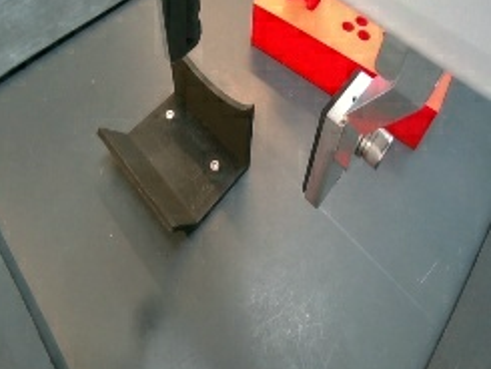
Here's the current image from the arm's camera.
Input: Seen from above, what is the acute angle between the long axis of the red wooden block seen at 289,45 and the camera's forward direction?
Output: About 61 deg
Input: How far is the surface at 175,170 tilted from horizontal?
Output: About 1 deg
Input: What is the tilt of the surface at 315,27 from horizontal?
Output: About 0 deg
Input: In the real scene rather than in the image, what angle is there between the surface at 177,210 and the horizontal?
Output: About 50 deg
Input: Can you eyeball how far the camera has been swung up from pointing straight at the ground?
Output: About 31 deg
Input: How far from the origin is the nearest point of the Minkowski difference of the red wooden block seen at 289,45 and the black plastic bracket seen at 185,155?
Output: About 11.6 cm
